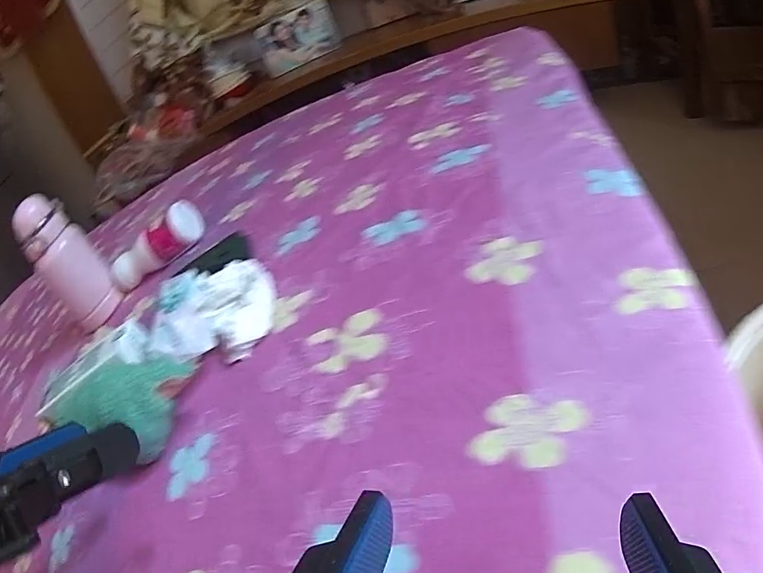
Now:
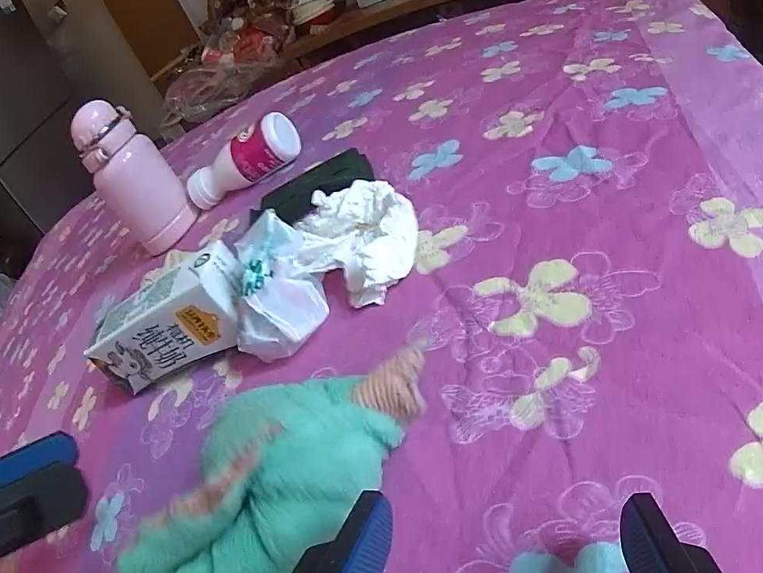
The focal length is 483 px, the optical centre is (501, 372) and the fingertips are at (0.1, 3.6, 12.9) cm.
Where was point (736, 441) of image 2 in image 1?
[477, 430]
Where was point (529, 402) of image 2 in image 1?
[334, 419]
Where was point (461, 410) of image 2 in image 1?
[290, 430]
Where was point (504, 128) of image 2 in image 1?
[352, 202]
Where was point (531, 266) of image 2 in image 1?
[349, 317]
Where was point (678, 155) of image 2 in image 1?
[478, 207]
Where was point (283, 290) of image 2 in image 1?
[177, 355]
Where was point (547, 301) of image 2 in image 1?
[356, 343]
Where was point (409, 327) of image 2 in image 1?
[262, 374]
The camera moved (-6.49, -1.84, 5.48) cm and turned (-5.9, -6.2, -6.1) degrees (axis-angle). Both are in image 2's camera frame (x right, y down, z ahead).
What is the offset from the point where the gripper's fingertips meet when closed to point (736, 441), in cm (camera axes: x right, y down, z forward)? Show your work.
Match in image 1: (477, 430)
Lens distortion: too large to triangulate
Depth: about 14.0 cm
Right of the camera: about 7.5 cm
Down from the camera: about 2.2 cm
Offset = (right, down, depth) - fingertips = (7.5, 2.2, 14.0) - (0.1, 3.6, 12.9) = (7.4, -1.4, 1.1) cm
Would closing now pinch that exact spot? no
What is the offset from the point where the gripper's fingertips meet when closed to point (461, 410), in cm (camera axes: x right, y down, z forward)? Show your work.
Match in image 1: (290, 430)
Lens distortion: too large to triangulate
Depth: about 17.5 cm
Right of the camera = (x - centre x) * depth / focal length = (461 - 501) * 17.5 / 483 = -1.4 cm
Down from the camera = (y - centre y) * depth / focal length = (410 - 372) * 17.5 / 483 = 1.4 cm
Offset = (right, down, depth) - fingertips = (-1.4, 1.4, 17.5) - (0.1, 3.6, 12.9) = (-1.5, -2.2, 4.6) cm
Would closing now pinch that exact spot? no
